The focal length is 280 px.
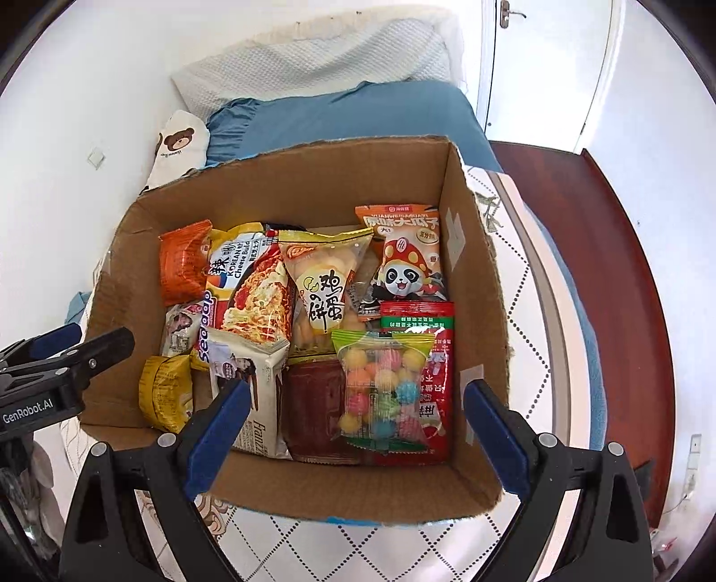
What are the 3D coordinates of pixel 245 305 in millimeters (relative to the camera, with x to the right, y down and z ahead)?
(-102, 3, 241)

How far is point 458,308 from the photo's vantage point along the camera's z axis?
198 millimetres

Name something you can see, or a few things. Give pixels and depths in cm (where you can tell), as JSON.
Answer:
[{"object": "candy-ball bag", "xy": [385, 390], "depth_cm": 19.6}, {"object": "cardboard box", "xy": [470, 278]}]

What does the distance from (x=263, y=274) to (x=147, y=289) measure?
6.27 inches

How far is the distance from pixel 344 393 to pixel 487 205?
249 mm

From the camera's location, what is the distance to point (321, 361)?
222 millimetres

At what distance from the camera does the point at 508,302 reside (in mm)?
218

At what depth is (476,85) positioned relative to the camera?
1.093 metres

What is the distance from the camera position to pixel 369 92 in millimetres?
1035

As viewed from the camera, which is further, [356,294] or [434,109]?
[434,109]

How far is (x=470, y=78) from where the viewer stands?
1.056 m

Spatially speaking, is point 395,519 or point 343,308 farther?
point 343,308

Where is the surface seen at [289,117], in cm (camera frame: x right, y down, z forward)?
(-31.3, -85.8, 104.7)

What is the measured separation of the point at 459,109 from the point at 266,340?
3.964 ft

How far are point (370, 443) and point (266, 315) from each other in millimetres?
141

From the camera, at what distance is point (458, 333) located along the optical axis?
0.194m

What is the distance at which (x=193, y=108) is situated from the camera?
3.645 ft

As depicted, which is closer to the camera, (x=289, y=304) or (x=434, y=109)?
(x=289, y=304)
